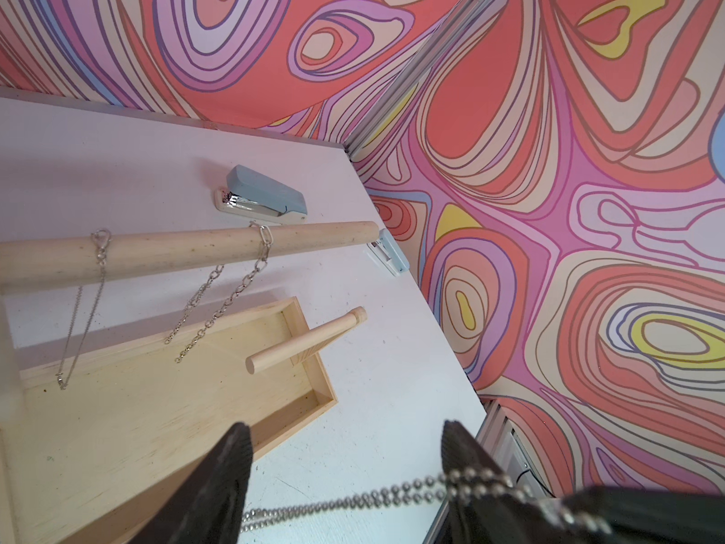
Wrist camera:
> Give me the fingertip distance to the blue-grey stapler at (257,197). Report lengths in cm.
42.8 cm
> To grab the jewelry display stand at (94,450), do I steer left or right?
left
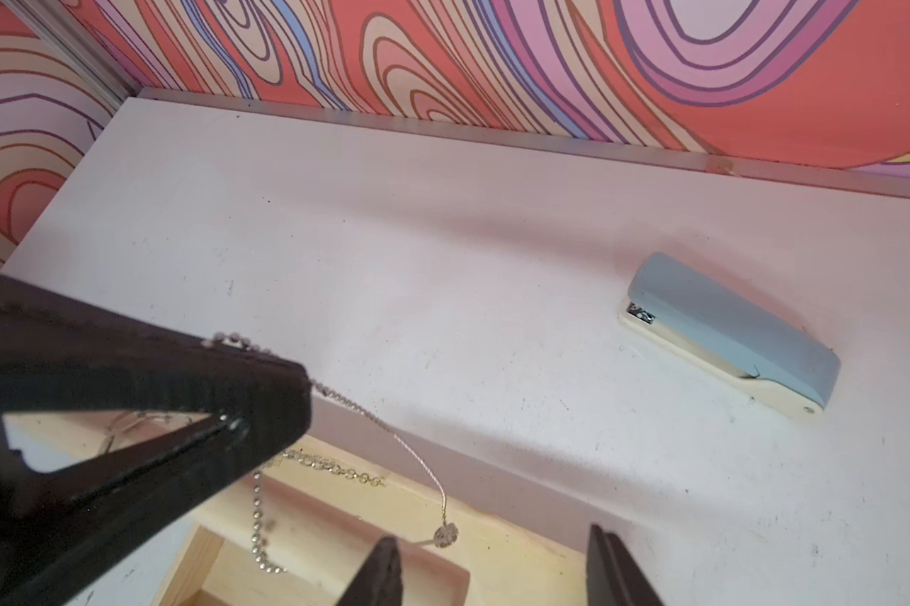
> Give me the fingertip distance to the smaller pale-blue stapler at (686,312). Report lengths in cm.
27.1 cm
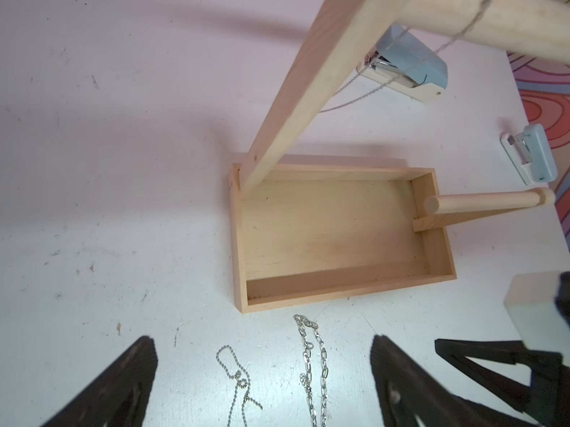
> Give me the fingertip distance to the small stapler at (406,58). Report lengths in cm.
43.8 cm
